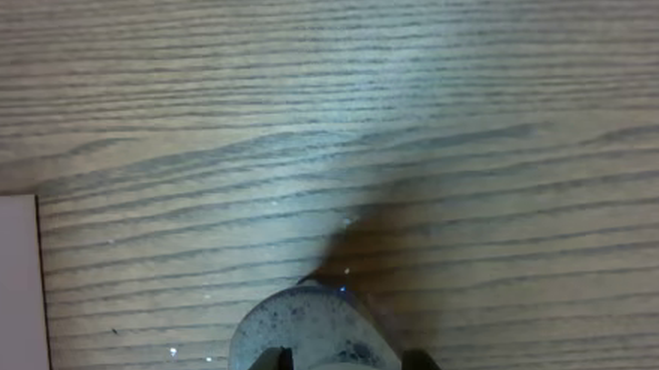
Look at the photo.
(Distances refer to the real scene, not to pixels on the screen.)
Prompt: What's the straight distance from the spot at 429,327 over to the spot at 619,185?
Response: About 0.105 m.

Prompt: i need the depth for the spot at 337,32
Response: About 0.216 m.

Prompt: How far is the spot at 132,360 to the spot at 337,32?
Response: About 0.183 m.

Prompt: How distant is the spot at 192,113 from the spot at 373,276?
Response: About 0.112 m.

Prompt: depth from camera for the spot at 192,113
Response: About 0.225 m.

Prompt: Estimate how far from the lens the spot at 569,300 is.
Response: About 0.214 m.

